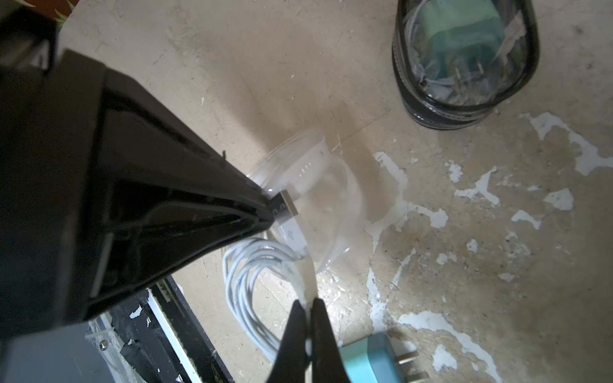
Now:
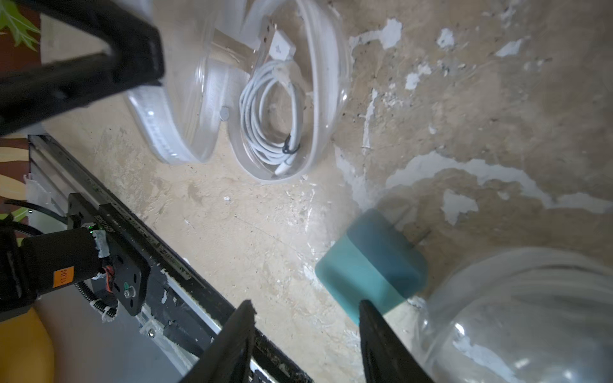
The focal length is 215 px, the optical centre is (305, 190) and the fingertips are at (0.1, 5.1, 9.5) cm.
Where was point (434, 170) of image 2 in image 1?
[437, 327]
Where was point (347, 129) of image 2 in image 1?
[384, 263]
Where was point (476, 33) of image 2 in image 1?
[491, 255]
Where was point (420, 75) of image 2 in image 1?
[449, 258]
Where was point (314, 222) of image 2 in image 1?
[331, 318]
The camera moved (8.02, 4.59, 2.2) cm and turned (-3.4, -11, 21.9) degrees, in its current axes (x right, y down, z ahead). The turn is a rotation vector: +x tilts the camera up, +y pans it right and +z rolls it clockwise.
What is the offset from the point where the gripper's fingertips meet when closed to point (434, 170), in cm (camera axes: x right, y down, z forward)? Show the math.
Same point in image 1: (437, 327)
Lens distortion: small
Without the rotation = (437, 327) rotated by (3.4, 11, -21.9) degrees = (545, 257)
Disparity in x = 545 - 434 = 111 px
Pixels from centre = 545 - 305 = 240 px
Depth = (focal length * move right - pixels from centre * move ahead) / disparity = (215 * 8.02 - 240 * 2.2) / 111 = (1724.3 - 528) / 111 = 1196.3 / 111 = 10.8 cm
Right of the camera = (x - centre x) * depth / focal length = (434 - 305) * 10.8 / 215 = 6.5 cm
Down from the camera = (y - centre y) * depth / focal length = (170 - 190) * 10.8 / 215 = -1.0 cm
Offset = (right, down, depth) - fingertips = (6.5, -1.0, 10.8) - (0.1, 5.1, 9.5) = (6.4, -6.1, 1.3) cm
Between the fingers? no
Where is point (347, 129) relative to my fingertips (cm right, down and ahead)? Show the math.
Same point in image 1: (384, 263)
Lens distortion: small
Without the rotation = (384, 263) rotated by (3.4, 11, -21.9) degrees = (455, 210)
Disparity in x = 455 - 347 = 108 px
Pixels from centre = 455 - 305 = 150 px
Depth = (focal length * move right - pixels from centre * move ahead) / disparity = (215 * 8.02 - 150 * 2.2) / 108 = (1724.3 - 330) / 108 = 1394.3 / 108 = 12.9 cm
Right of the camera ~ 2.5 cm
Down from the camera ~ -3.5 cm
Offset = (right, down, depth) - fingertips = (2.5, -3.5, 12.9) - (0.1, 5.1, 9.5) = (2.4, -8.6, 3.4) cm
Between the fingers? no
